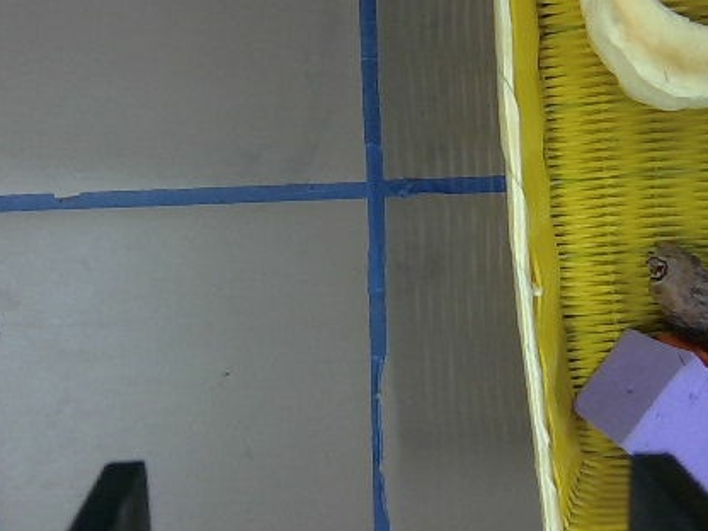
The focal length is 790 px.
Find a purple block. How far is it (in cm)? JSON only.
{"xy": [652, 397], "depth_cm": 40.6}
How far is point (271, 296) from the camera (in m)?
0.469
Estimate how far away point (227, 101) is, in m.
0.458
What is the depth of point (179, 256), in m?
0.466
